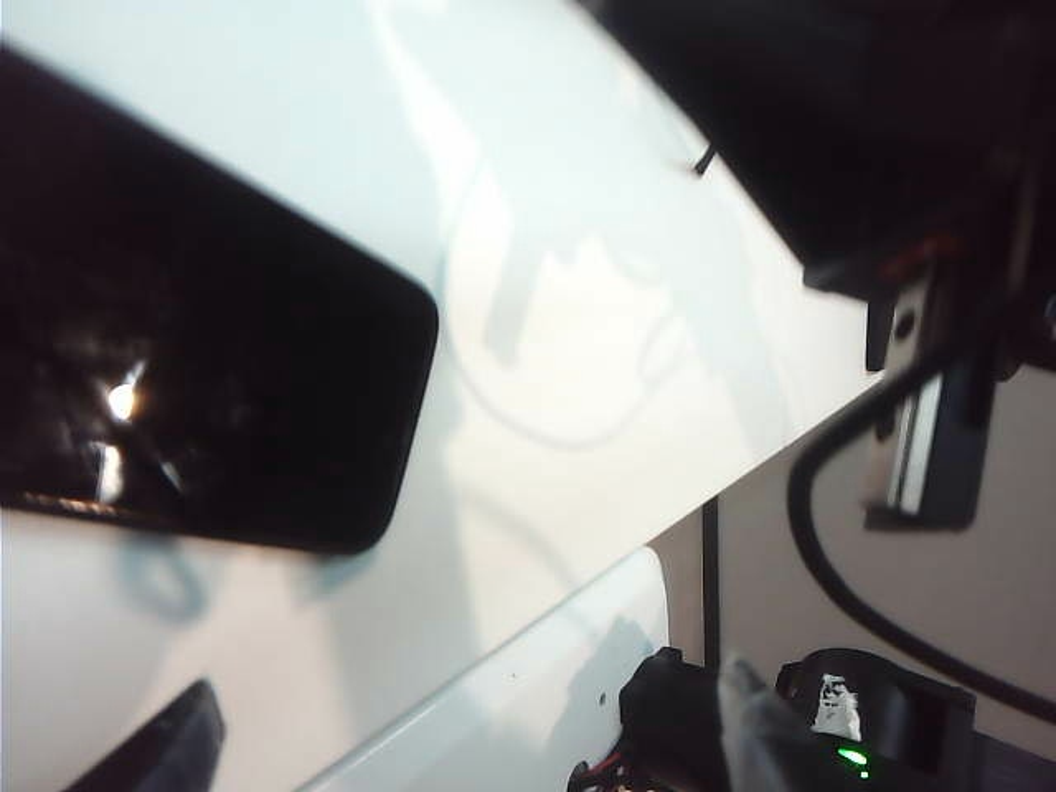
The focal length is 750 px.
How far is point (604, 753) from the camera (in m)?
0.355
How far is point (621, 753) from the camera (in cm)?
36.3
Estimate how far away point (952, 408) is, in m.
0.135
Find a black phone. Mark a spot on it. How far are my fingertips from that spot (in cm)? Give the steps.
Where the fingertips would meet: pixel (468, 698), depth ≈ 9.5 cm
Black phone: pixel (215, 363), depth ≈ 16.4 cm
Ahead = object depth - fingertip depth = 16.4 - 9.5 = 6.9 cm
Right of the fingertips ≈ -6.2 cm
Down from the fingertips ≈ -4.5 cm
Distance = sqrt(ahead^2 + right^2 + down^2) = sqrt(6.9^2 + (-6.2)^2 + (-4.5)^2) = 10.3 cm
